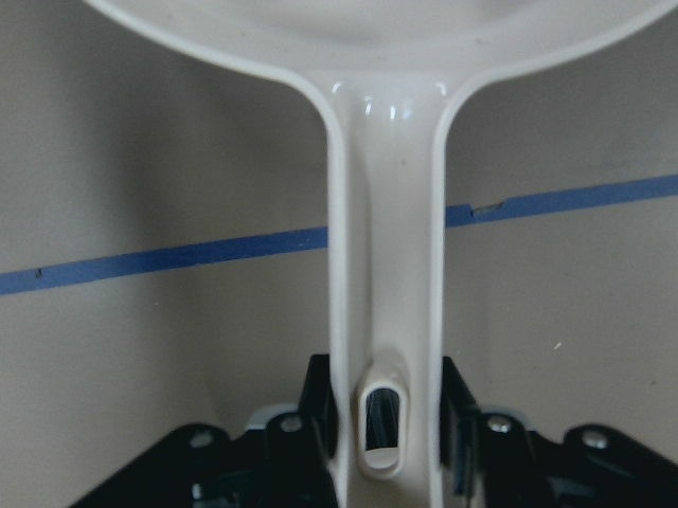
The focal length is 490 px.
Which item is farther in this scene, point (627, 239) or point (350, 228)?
point (627, 239)

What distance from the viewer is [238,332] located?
22.5 centimetres

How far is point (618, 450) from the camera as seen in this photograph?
0.317 ft

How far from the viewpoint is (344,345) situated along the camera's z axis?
13.8cm

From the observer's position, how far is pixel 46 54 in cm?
18.5

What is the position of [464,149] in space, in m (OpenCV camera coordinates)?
(0.052, -0.044, 0.211)

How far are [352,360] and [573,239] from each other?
14.1cm

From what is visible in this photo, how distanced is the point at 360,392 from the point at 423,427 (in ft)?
0.065

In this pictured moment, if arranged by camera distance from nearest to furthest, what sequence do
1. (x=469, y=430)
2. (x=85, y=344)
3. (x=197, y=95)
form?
(x=469, y=430)
(x=197, y=95)
(x=85, y=344)

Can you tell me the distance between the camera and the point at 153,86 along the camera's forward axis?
19.2cm

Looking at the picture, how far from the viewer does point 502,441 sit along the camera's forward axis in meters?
0.101

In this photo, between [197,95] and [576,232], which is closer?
[197,95]

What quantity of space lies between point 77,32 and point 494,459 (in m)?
0.199

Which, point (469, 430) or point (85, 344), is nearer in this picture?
point (469, 430)

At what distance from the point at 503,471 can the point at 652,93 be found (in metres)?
0.193

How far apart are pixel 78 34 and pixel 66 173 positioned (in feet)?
0.176

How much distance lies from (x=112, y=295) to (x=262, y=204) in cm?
7.8

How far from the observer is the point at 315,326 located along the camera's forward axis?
0.745 feet

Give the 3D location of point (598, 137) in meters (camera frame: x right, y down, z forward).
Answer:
(0.112, -0.051, 0.215)

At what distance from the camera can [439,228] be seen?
0.136m

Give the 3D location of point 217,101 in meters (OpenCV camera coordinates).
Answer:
(-0.050, -0.061, 0.196)

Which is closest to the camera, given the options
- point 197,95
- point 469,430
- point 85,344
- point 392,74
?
point 469,430

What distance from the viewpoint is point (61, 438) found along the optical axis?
0.232 m
